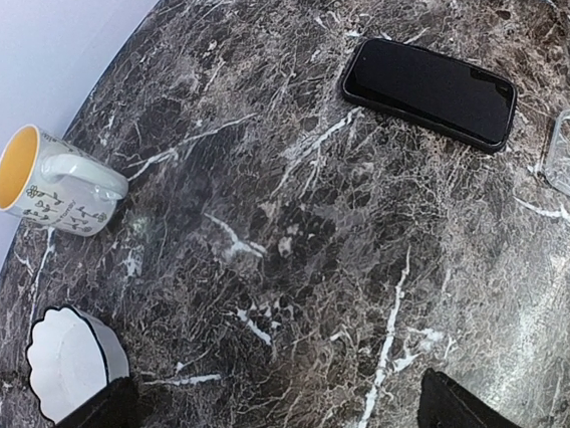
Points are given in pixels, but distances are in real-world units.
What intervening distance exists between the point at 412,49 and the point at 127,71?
356mm

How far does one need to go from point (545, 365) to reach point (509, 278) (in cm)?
7.5

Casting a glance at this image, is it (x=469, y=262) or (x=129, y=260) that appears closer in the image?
(x=469, y=262)

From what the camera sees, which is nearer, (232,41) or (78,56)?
(232,41)

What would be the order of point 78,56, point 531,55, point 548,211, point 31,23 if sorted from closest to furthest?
1. point 548,211
2. point 531,55
3. point 31,23
4. point 78,56

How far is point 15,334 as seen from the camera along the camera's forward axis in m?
0.355

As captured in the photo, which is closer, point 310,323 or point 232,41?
point 310,323

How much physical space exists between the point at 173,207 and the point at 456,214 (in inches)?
9.89

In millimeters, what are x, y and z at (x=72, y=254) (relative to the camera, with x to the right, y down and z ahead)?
(-249, 47, 349)

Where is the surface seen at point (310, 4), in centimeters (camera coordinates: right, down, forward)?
(3.1, -23.8, 34.3)

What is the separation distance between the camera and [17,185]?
0.907ft

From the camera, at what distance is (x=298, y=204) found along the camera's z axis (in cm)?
28.3

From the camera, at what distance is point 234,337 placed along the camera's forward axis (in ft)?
0.882

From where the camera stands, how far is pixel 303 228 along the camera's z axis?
0.906 ft

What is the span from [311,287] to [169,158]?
0.196 metres

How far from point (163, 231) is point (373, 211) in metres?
0.195

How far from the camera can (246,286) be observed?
0.910ft

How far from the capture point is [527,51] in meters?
0.253

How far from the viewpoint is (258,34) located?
350 millimetres

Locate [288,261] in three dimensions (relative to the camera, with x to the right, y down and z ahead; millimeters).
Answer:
(3, 38, 273)

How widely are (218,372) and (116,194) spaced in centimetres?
19.0

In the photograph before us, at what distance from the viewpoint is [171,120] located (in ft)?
1.157

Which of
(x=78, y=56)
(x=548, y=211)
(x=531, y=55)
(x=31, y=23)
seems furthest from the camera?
(x=78, y=56)
